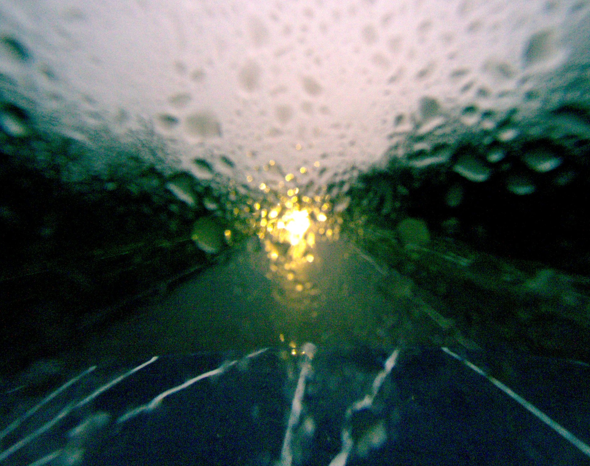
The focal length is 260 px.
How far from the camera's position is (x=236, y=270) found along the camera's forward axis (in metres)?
7.90

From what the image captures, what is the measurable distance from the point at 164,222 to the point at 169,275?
18.3 m

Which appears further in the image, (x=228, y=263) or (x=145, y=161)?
(x=145, y=161)

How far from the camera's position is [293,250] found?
37.6ft

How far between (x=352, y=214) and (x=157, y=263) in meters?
38.7

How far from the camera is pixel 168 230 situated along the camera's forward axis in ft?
74.9

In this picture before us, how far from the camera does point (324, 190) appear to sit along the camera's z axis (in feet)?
207

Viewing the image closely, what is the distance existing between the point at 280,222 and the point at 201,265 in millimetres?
28819

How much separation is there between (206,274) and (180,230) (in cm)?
1843

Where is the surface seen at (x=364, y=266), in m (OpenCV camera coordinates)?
(0.32, 0.15, 1.17)

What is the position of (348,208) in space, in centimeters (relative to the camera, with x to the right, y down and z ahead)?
(980, -451, 4680)

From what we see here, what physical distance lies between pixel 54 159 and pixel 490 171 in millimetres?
55632

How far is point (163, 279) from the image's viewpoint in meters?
7.08

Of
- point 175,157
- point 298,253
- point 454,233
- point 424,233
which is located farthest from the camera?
point 175,157

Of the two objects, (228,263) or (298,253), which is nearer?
(228,263)

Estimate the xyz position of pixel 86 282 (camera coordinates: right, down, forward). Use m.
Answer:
(-3.76, 0.87, 5.06)

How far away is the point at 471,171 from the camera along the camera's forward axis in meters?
13.7

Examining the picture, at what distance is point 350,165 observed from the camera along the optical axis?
4363cm

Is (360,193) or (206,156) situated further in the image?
(360,193)

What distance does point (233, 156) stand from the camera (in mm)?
41441

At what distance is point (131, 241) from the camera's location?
18065mm

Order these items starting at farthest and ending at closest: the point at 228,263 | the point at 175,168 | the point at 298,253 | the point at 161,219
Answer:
the point at 175,168 → the point at 161,219 → the point at 298,253 → the point at 228,263

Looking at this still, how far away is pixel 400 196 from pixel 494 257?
16826 mm
